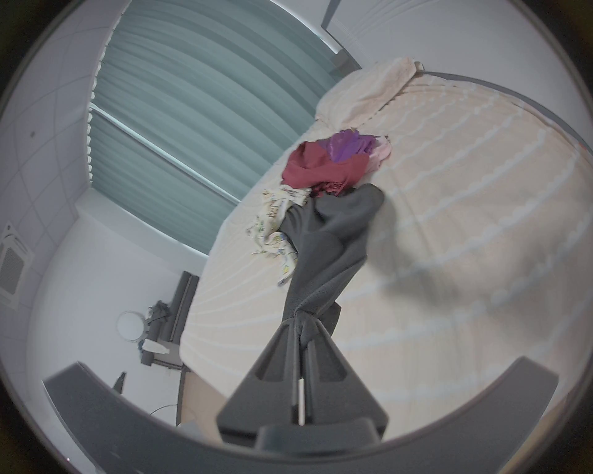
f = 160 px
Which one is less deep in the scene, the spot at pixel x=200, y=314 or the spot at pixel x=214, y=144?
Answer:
The spot at pixel x=200, y=314 is closer.
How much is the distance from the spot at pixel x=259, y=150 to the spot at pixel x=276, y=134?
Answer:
That's roughly 0.24 meters.
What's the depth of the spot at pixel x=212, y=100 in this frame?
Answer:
1.05 meters, roughly.
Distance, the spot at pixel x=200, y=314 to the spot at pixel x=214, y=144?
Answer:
That's roughly 1.53 meters.
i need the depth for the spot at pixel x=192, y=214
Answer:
It's 2.08 meters away.
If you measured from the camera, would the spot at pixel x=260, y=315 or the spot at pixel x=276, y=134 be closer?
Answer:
Pretty sure it's the spot at pixel x=260, y=315.
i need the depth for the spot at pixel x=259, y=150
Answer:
Its depth is about 1.45 meters.
